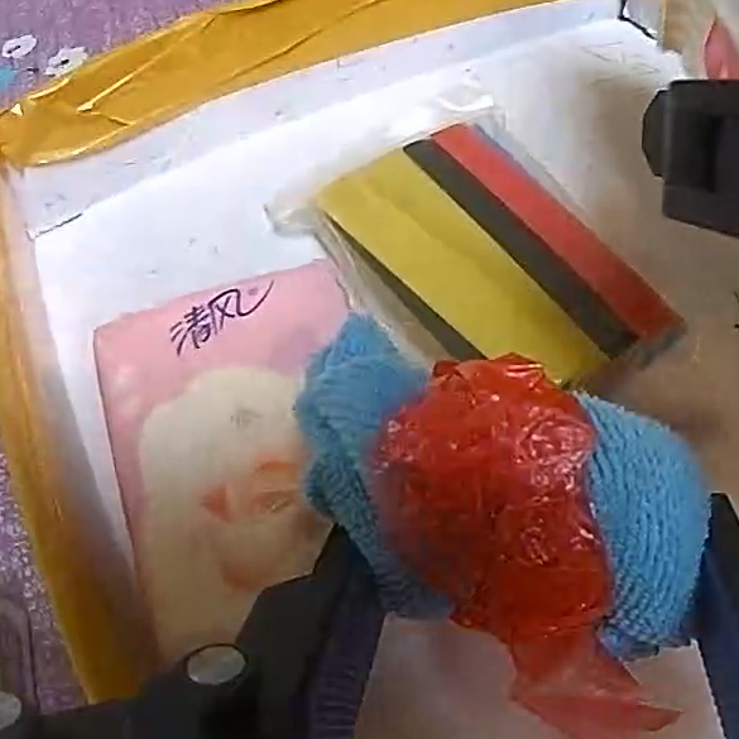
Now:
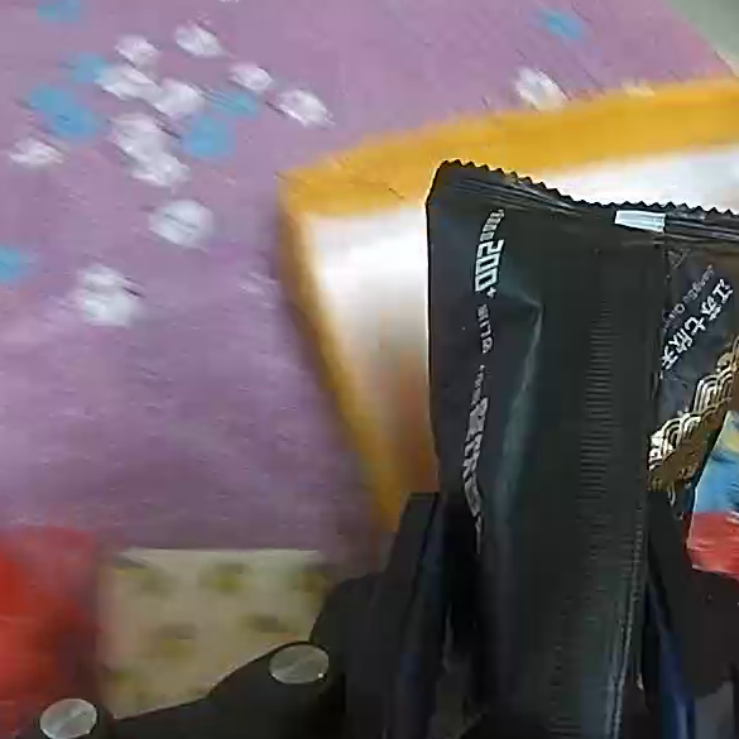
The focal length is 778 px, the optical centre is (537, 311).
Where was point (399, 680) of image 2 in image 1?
on the gripper
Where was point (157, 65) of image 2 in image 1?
out of view
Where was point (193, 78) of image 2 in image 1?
out of view
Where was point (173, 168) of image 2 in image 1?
out of view
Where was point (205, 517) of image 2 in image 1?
out of view
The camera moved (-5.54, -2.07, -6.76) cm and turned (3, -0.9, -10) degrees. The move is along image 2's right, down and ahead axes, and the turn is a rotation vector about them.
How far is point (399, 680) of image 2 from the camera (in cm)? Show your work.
Match in image 1: it moves with the camera, so can't triangulate
Depth ≈ 7.8 cm
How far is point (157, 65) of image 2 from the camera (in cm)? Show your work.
Match in image 1: out of view, so can't triangulate
Depth ≈ 31.6 cm
